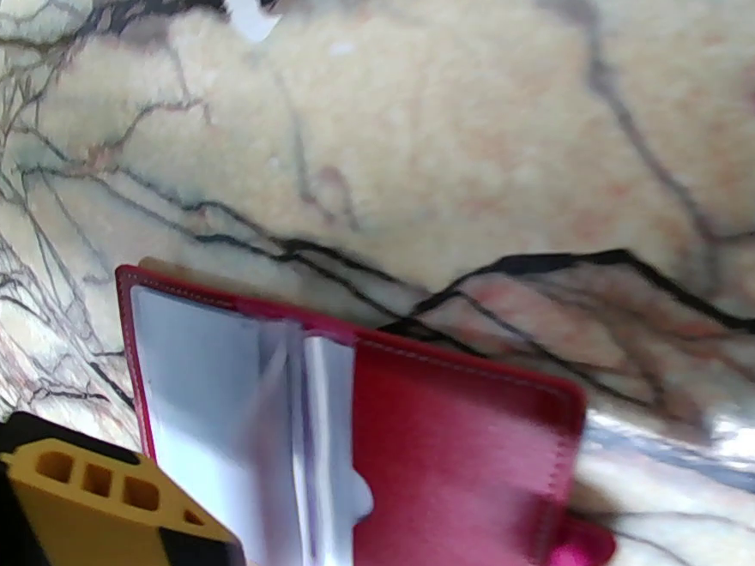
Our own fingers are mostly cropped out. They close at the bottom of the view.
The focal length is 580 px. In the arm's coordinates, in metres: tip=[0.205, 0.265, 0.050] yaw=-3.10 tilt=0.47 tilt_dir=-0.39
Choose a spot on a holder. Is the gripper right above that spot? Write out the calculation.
Holder: at (465, 469)
Going straight down, the gripper lands at: (517, 434)
Error right in the picture ≈ -0.012 m
Error up in the picture ≈ -0.013 m
Picture right, in the arm's axes = (cos(yaw), sin(yaw)) = (cos(-3.10), sin(-3.10)) = (-0.999, -0.042)
Picture up, in the arm's axes = (-sin(yaw), cos(yaw)) = (0.042, -0.999)
Move = error right × picture right + error up × picture up = -0.012 × (-0.999, -0.042) + (-0.013) × (0.042, -0.999) = (0.011, 0.013) m
Target = tip + move = (0.205, 0.265) + (0.011, 0.013) = (0.216, 0.278) m
Length of the move = √(0.011² + 0.013²) = 0.017 m
Lined up (within 0.02 m)? 0.017 < 0.02, so yes
